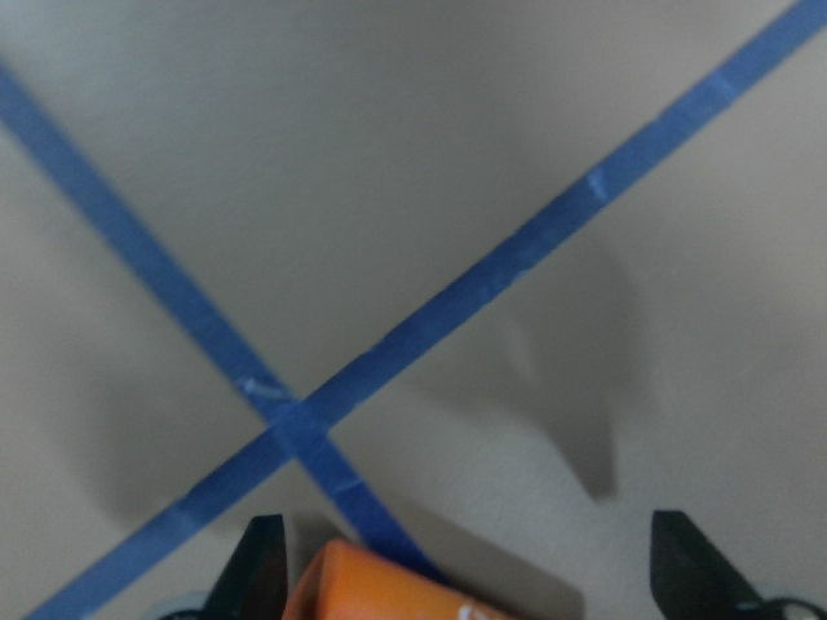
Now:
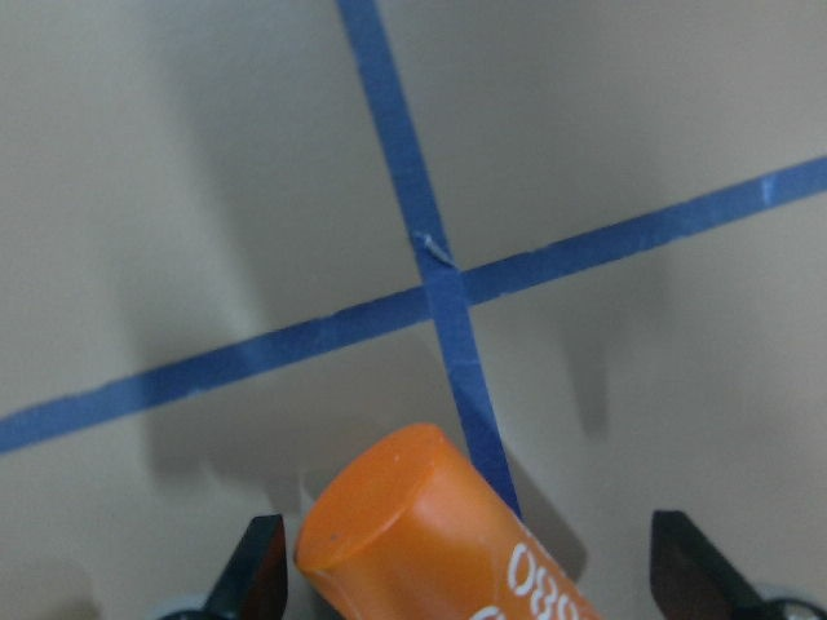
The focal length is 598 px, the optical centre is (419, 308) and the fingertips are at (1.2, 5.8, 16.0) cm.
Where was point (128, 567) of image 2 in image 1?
out of view
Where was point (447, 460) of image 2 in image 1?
[360, 581]
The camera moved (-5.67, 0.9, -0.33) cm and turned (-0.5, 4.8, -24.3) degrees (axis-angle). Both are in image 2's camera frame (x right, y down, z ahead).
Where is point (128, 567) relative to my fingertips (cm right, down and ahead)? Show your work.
Match in image 1: out of view, so can't triangulate
Estimated depth ≈ 17.2 cm
Right of the camera = (x - centre x) * depth / focal length = (128 - 419) * 17.2 / 598 = -8.4 cm
Down from the camera = (y - centre y) * depth / focal length = (567 - 308) * 17.2 / 598 = 7.4 cm
Offset = (right, down, depth) - fingertips = (-8.4, 7.4, 17.2) - (1.2, 5.8, 16.0) = (-9.6, 1.6, 1.2) cm
Would the fingertips close on that exact spot? no
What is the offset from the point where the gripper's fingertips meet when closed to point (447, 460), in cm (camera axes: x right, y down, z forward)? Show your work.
Match in image 1: (360, 581)
Lens distortion: small
Without the rotation = (360, 581) rotated by (0.5, -4.8, 24.3) degrees = (202, 520)
Disparity in x = 202 - 447 = -245 px
Pixels from centre = 202 - 419 = -217 px
Depth = (focal length * move right - pixels from centre * move ahead) / disparity = (598 * (-5.67) - (-217) * (-0.33)) / (-245) = (-3390.66 - 71.61) / (-245) = -3462.27 / (-245) = 14.1 cm
Right of the camera = (x - centre x) * depth / focal length = (447 - 419) * 14.1 / 598 = 0.7 cm
Down from the camera = (y - centre y) * depth / focal length = (460 - 308) * 14.1 / 598 = 3.6 cm
Offset = (right, down, depth) - fingertips = (0.7, 3.6, 14.1) - (1.2, 5.8, 16.0) = (-0.5, -2.2, -1.9) cm
Would the fingertips close on that exact spot? no
